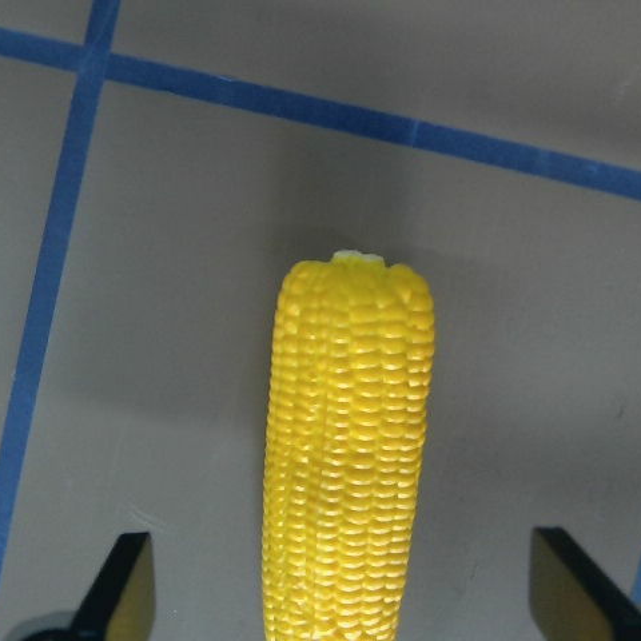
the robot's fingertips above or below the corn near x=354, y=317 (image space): Below.
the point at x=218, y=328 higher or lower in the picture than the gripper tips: Higher.
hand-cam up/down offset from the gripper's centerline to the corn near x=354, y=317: 2 inches up.
